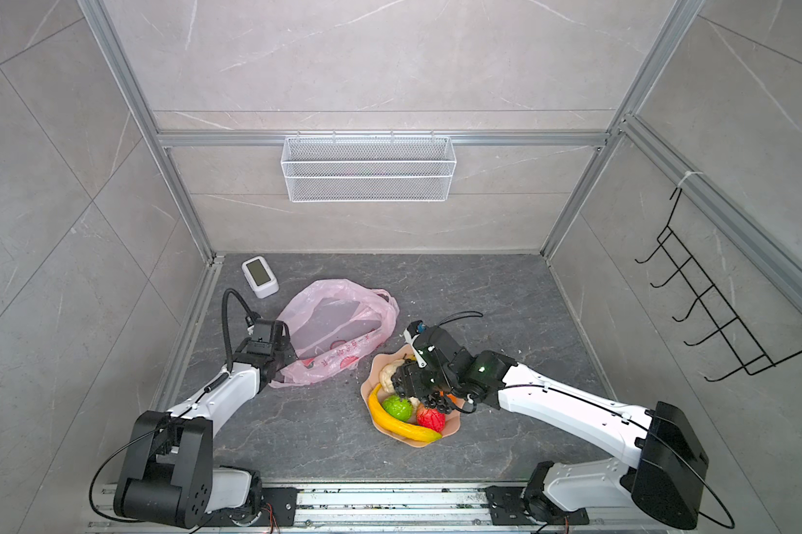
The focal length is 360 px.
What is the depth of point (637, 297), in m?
0.895
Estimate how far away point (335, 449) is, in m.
0.829
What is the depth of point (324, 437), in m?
0.845
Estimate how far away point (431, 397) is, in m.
0.799
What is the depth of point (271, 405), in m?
0.895
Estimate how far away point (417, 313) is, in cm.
107.9
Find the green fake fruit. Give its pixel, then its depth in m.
(401, 409), 0.807 m
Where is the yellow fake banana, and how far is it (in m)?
(398, 425), 0.780 m
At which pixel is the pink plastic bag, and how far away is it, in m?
(333, 324), 1.045 m
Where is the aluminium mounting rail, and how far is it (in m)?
(609, 506), 0.538 m
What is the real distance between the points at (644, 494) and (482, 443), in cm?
42.4
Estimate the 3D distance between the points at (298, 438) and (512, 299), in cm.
75.1
